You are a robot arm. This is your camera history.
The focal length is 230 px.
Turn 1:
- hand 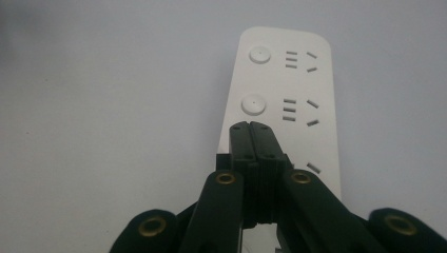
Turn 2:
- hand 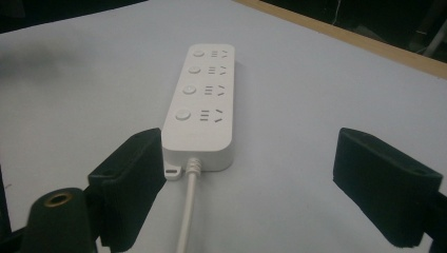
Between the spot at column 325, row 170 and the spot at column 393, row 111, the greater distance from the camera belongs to the spot at column 393, row 111.
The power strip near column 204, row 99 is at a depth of 25.2 centimeters.
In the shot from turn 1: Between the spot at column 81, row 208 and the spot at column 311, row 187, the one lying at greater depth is the spot at column 81, row 208.
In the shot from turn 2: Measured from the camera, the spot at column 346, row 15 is 186.0 centimeters away.
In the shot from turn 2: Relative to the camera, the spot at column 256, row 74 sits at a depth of 34.4 centimeters.
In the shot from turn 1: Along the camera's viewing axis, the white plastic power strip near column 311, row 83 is 15.1 centimeters out.
